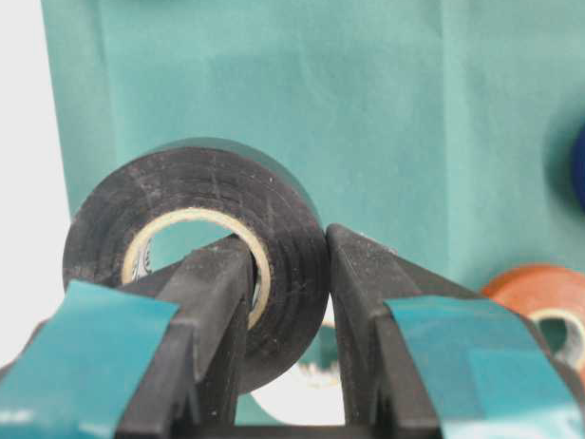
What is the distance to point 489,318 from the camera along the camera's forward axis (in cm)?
8.8

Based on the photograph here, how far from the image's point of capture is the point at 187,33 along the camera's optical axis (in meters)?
0.290

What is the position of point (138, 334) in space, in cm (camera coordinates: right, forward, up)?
(-1.9, 7.6, -1.5)

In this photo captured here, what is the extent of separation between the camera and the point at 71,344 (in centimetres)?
7.2

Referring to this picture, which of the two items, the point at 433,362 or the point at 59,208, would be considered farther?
the point at 59,208

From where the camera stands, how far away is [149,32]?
0.952ft

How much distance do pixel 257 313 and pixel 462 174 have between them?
186 millimetres

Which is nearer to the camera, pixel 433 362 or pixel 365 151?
pixel 433 362

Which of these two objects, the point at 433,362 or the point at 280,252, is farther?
the point at 280,252

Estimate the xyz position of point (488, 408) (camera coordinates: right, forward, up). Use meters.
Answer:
(0.022, 0.067, -0.021)

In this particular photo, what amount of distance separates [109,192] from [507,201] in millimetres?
221

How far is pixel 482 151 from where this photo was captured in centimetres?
29.5

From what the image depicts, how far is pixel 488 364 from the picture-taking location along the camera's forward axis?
0.075 m

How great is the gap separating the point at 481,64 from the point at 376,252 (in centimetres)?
19.9

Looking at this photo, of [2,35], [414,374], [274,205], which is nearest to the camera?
[414,374]

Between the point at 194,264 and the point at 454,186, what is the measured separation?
20.9 cm

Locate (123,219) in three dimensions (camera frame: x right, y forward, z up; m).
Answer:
(-0.037, 0.134, 0.000)

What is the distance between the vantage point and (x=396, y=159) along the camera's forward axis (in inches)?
11.67

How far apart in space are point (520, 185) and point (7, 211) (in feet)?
0.834

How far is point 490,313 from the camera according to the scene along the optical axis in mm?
91

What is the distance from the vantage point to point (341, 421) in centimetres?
29.2

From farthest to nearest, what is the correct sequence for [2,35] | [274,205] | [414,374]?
[2,35], [274,205], [414,374]

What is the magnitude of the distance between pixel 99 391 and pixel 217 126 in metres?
0.239
